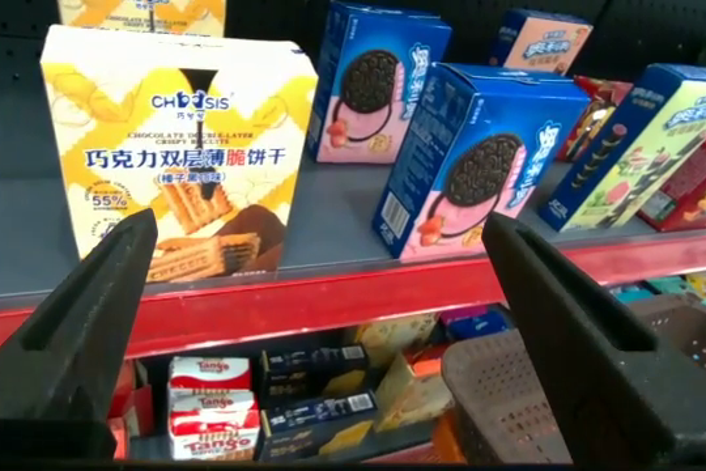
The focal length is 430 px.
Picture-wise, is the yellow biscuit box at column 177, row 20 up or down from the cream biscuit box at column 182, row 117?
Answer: Up.
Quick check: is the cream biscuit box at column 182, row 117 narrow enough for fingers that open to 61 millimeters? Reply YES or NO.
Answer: NO.
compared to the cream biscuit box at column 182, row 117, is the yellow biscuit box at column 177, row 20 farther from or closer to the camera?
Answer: Farther.
